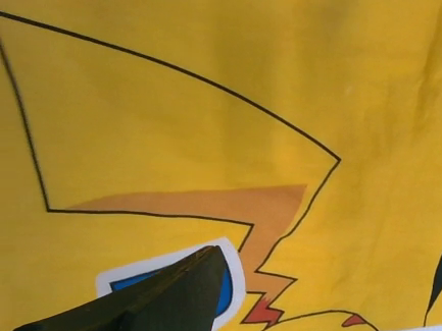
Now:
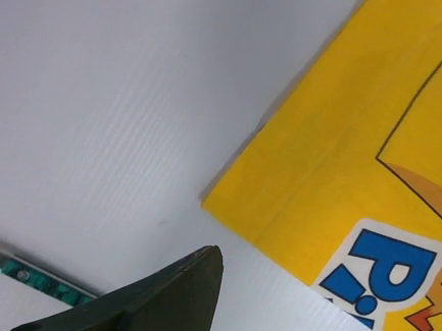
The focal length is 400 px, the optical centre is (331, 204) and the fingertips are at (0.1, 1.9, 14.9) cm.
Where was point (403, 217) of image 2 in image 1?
[151, 244]
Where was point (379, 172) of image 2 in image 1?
[68, 222]
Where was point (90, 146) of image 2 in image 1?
out of view
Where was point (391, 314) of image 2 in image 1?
[223, 328]
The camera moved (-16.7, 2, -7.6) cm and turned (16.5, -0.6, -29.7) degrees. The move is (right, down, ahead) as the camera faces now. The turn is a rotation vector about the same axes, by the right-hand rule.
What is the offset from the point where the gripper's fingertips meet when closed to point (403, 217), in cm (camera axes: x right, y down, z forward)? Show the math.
Match in image 1: (151, 244)
Lens distortion: small
With the camera's turn undone = (151, 244) rotated by (-16.5, 0.6, 29.7) degrees = (124, 261)
Disparity in x = 124 - 403 = -279 px
Pixels from centre = 124 - 331 = -207 px
Depth = (focal length * move right - pixels from centre * move ahead) / disparity = (400 * (-16.7) - (-207) * (-7.6)) / (-279) = (-6680 - 1573.2) / (-279) = -8253.2 / (-279) = 29.6 cm
Right of the camera = (x - centre x) * depth / focal length = (403 - 331) * 29.6 / 400 = 5.3 cm
Down from the camera = (y - centre y) * depth / focal length = (217 - 204) * 29.6 / 400 = 1.0 cm
From the fingertips = (right, down, depth) - fingertips = (5.3, 1.0, 29.6) - (0.1, 1.9, 14.9) = (5.2, -0.9, 14.7) cm
If I closed now, would that point be between the fingertips? no
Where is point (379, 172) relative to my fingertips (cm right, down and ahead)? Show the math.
Match in image 1: (68, 222)
Lens distortion: small
With the camera's turn undone = (68, 222) rotated by (-16.5, 0.6, 29.7) degrees = (69, 200)
Disparity in x = 69 - 379 = -310 px
Pixels from centre = 69 - 331 = -262 px
Depth = (focal length * move right - pixels from centre * move ahead) / disparity = (400 * (-16.7) - (-262) * (-7.6)) / (-310) = (-6680 - 1991.2) / (-310) = -8671.2 / (-310) = 28.0 cm
Right of the camera = (x - centre x) * depth / focal length = (379 - 331) * 28.0 / 400 = 3.4 cm
Down from the camera = (y - centre y) * depth / focal length = (172 - 204) * 28.0 / 400 = -2.2 cm
From the fingertips = (right, down, depth) - fingertips = (3.4, -2.2, 28.0) - (0.1, 1.9, 14.9) = (3.3, -4.1, 13.1) cm
If I closed now, would that point be between the fingertips? no
